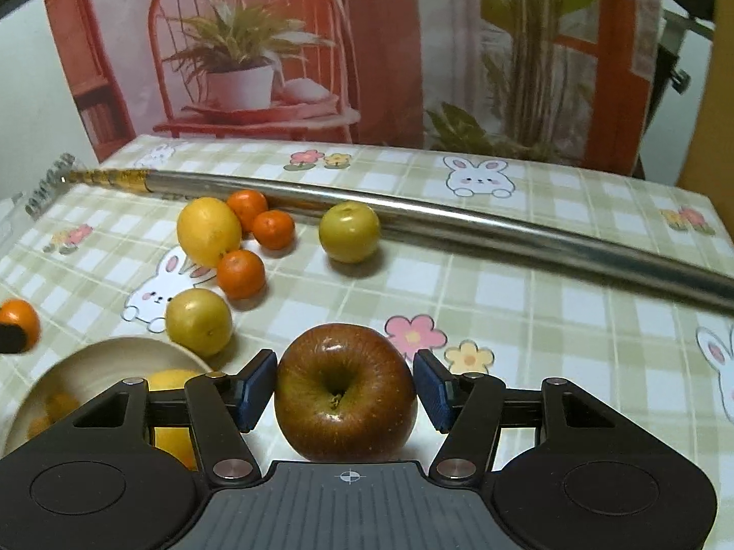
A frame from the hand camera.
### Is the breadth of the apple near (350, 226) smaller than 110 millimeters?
Yes

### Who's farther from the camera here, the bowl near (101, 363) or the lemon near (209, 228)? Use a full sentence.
Of the bowl near (101, 363) and the lemon near (209, 228), the more remote from the camera is the lemon.

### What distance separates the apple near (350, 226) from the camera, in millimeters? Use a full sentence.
Relative to the camera, the apple near (350, 226) sits at a depth of 273 millimeters.

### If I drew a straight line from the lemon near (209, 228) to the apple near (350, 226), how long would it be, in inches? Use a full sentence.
The direct distance between the lemon near (209, 228) and the apple near (350, 226) works out to 4.3 inches.

